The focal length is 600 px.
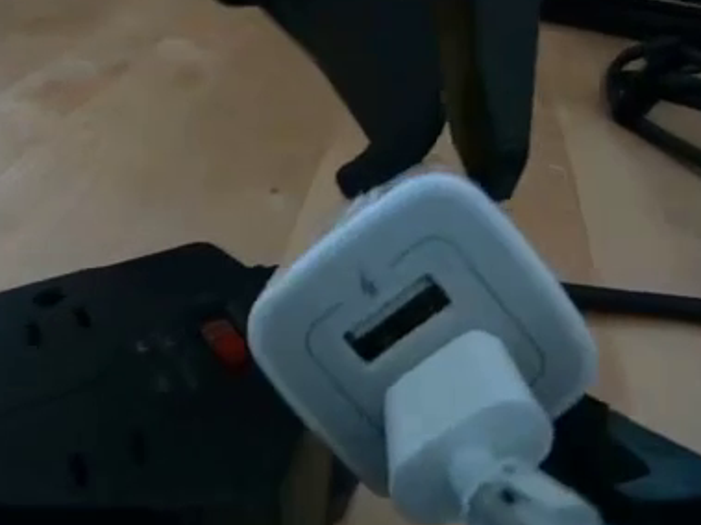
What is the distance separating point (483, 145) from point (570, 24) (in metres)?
0.56

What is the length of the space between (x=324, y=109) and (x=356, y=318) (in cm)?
32.7

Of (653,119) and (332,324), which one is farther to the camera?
(653,119)

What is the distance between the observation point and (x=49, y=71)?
0.38m

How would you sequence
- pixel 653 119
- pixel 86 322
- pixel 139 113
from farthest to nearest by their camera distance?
1. pixel 653 119
2. pixel 139 113
3. pixel 86 322

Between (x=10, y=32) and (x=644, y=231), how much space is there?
436 mm

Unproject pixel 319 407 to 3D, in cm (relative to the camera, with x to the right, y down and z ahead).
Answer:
(-0.5, 2.1, 8.7)

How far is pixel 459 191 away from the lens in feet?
0.26

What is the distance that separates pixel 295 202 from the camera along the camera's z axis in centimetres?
30.1

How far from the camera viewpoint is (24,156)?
0.978 feet

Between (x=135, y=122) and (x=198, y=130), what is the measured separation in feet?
0.12

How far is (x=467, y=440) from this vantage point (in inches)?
2.84

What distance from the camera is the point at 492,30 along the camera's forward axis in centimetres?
10.4

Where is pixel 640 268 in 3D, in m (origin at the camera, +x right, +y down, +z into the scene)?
(0.146, 0.003, 0.303)

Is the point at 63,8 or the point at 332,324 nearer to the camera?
the point at 332,324

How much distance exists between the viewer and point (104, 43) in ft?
1.39

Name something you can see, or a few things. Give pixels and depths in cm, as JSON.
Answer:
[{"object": "charger block", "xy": [504, 283], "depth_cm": 8.1}, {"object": "plug", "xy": [468, 416], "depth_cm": 7.2}]

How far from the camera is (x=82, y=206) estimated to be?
27.5 centimetres
